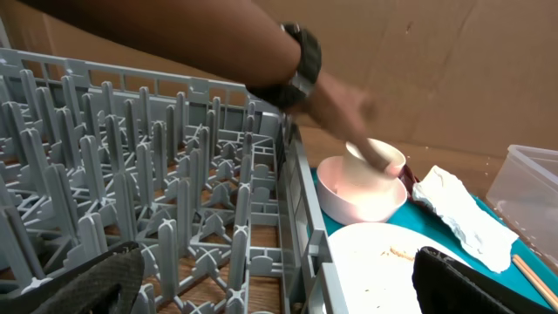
**Using the camera's axis convention (x right, y down, z forward), give the vector in inches that goes from the gripper's fingertips to the white cup.**
(4.0, -0.3, 9.7)

